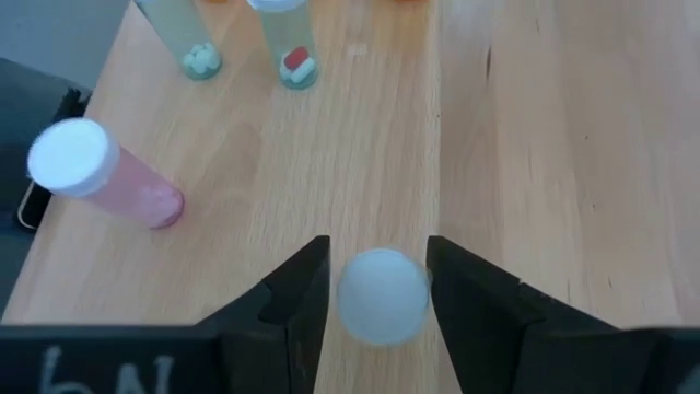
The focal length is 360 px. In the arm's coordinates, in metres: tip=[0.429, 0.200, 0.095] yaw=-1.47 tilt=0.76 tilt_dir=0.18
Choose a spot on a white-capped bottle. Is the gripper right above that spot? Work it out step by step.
White-capped bottle: pixel (382, 297)
Where the gripper would land: (385, 255)
Gap right in the image ≈ -0.001 m
Gap up in the image ≈ -0.013 m
Image right, in the arm's axes = (cos(yaw), sin(yaw)) = (cos(-1.47), sin(-1.47)) = (0.101, -0.995)
Image up, in the arm's axes = (-sin(yaw), cos(yaw)) = (0.995, 0.101)
Move = gap right × image right + gap up × image up = -0.001 × (0.101, -0.995) + (-0.013) × (0.995, 0.101) = (-0.013, 0.000) m
Target = tip + move = (0.429, 0.200) + (-0.013, 0.000) = (0.416, 0.200) m
Length of the move = √((-0.013)² + 0.000²) = 0.013 m
Lined up (within 0.02 m)? 0.013 < 0.02, so yes
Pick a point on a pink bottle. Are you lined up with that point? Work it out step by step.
Pink bottle: pixel (103, 180)
Where the gripper would land: (385, 255)
Gap right in the image ≈ -0.097 m
Gap up in the image ≈ 0.026 m
Image right, in the arm's axes = (cos(yaw), sin(yaw)) = (cos(-1.47), sin(-1.47)) = (0.101, -0.995)
Image up, in the arm's axes = (-sin(yaw), cos(yaw)) = (0.995, 0.101)
Move = gap right × image right + gap up × image up = -0.097 × (0.101, -0.995) + 0.026 × (0.995, 0.101) = (0.016, 0.099) m
Target = tip + move = (0.429, 0.200) + (0.016, 0.099) = (0.445, 0.299) m
Length of the move = √(0.016² + 0.099²) = 0.100 m
Lined up (within 0.02 m)? 0.100 ≥ 0.02, so no
